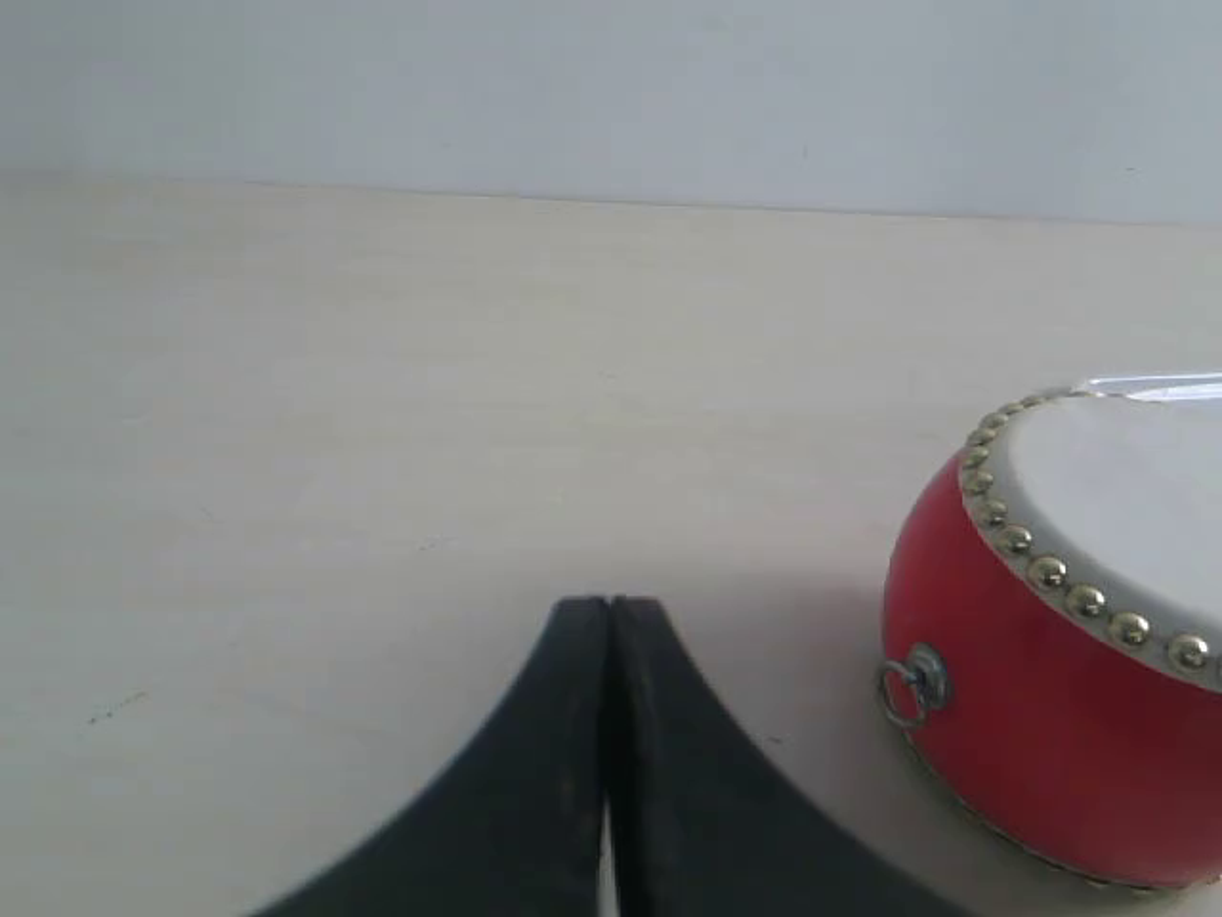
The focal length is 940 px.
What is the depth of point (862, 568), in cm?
38.3
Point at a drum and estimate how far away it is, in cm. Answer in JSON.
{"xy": [1051, 677], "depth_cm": 24.1}
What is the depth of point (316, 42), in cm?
58.6
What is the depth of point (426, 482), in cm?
40.2
